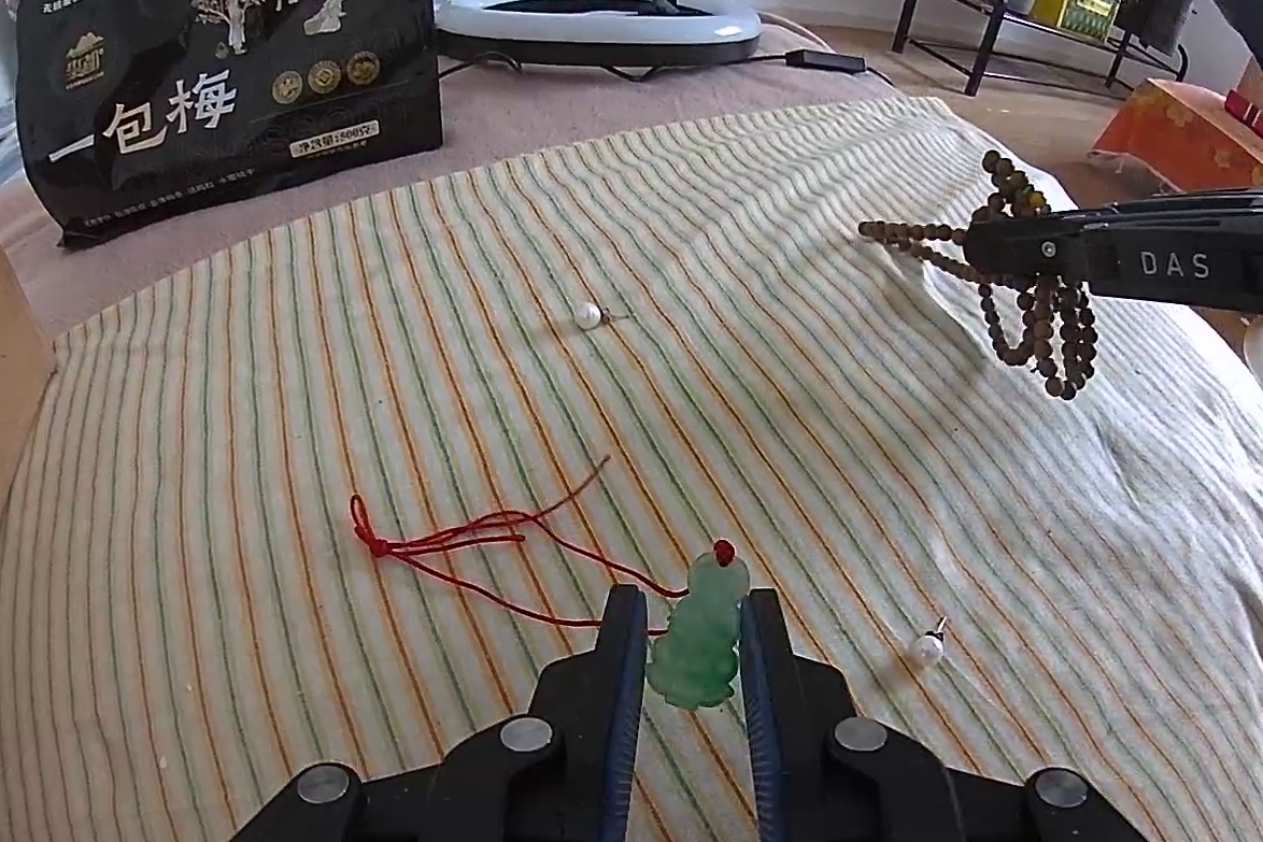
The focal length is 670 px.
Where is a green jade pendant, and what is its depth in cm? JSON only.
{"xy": [694, 661], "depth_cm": 11.6}
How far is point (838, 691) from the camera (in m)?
0.09
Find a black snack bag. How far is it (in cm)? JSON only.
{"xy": [252, 50], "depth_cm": 22.7}
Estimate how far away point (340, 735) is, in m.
0.13
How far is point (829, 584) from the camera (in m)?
0.17
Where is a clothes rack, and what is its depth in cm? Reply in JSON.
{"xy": [1124, 50], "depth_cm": 171.8}
